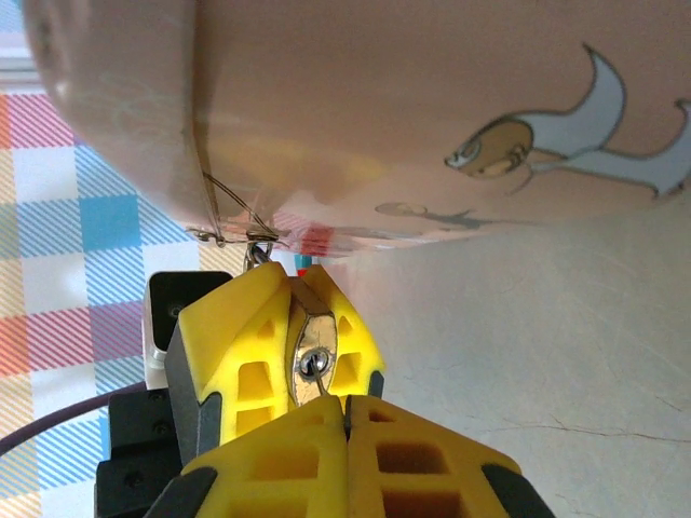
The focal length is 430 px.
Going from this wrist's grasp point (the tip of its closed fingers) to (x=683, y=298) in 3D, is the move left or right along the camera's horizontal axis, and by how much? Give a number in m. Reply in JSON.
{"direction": "right", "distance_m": 0.084}

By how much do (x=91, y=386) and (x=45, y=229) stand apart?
0.843 ft

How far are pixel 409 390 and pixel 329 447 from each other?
234 millimetres

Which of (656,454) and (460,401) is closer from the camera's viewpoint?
(656,454)

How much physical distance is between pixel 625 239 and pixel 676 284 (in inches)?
0.70

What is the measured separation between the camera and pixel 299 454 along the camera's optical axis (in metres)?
0.072

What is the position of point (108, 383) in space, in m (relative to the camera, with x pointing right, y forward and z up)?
(-0.362, 0.658, -0.193)

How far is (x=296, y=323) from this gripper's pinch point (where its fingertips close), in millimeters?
30

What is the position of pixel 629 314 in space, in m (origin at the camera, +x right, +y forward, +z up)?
(0.082, 0.119, -0.015)

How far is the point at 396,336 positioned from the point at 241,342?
0.206m

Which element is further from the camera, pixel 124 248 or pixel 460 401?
pixel 124 248

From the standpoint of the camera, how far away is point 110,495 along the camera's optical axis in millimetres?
133

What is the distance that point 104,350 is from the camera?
662 mm

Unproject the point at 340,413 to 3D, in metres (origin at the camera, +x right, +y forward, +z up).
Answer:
(0.000, 0.081, -0.029)

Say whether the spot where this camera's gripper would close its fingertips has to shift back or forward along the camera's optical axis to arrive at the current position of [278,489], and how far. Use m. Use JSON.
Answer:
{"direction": "back", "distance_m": 0.034}

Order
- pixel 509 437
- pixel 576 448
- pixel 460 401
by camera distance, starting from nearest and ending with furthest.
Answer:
pixel 576 448
pixel 509 437
pixel 460 401

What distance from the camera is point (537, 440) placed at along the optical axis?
16.4 cm

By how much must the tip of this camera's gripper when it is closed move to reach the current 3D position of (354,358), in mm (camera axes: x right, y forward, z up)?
(3, 38, 5)

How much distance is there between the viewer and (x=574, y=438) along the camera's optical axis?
0.475 feet

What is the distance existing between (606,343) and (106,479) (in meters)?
0.164

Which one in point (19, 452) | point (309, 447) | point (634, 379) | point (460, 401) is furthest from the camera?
point (19, 452)

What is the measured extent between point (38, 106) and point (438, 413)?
77.2cm

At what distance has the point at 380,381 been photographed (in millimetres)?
137

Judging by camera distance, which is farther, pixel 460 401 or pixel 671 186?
pixel 460 401

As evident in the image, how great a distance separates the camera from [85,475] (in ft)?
2.069

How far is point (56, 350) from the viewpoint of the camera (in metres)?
0.646

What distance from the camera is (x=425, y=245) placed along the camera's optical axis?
241 mm
